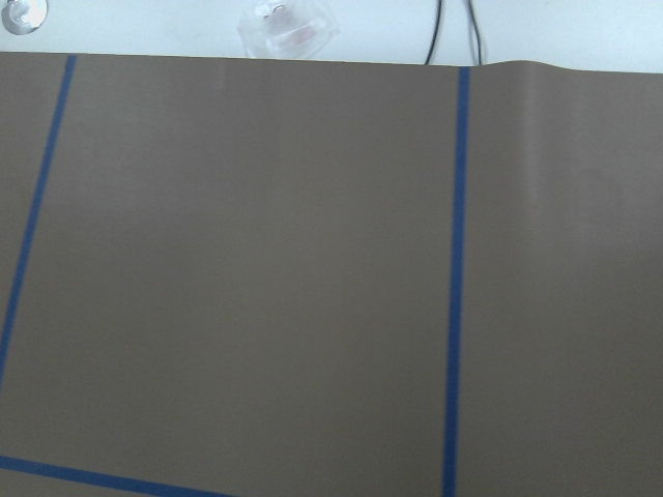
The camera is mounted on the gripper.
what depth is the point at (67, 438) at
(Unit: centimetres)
39.9cm
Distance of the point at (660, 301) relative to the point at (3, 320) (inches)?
22.2in
